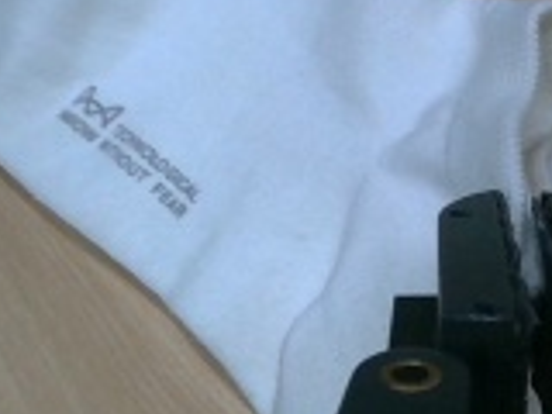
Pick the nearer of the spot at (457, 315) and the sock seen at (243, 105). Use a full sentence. From the camera's viewpoint, the closer of the spot at (457, 315) and the sock seen at (243, 105) is the spot at (457, 315).
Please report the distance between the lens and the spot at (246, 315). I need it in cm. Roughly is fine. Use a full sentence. The spot at (246, 315) sits 13 cm from the camera.
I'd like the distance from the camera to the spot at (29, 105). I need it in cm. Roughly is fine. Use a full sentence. Looking through the camera, the spot at (29, 105) is about 19 cm away.
